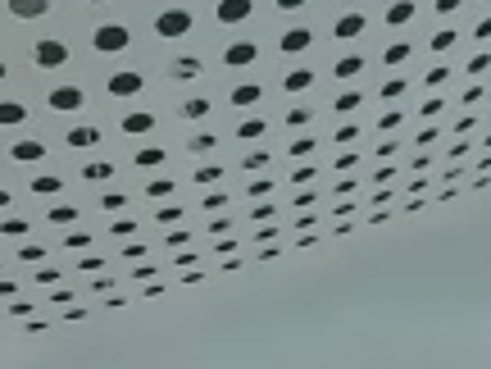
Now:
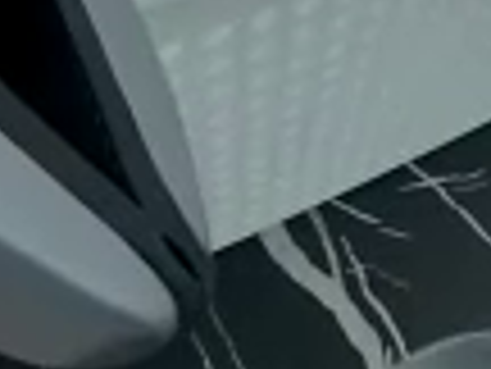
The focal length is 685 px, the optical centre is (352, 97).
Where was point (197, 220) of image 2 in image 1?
moved
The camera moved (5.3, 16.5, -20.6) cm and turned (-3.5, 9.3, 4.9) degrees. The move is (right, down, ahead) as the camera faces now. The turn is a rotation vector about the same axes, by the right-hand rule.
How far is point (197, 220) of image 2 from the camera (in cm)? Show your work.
In image 1: it moved, so can't triangulate
Depth by eye ~ 11.3 cm
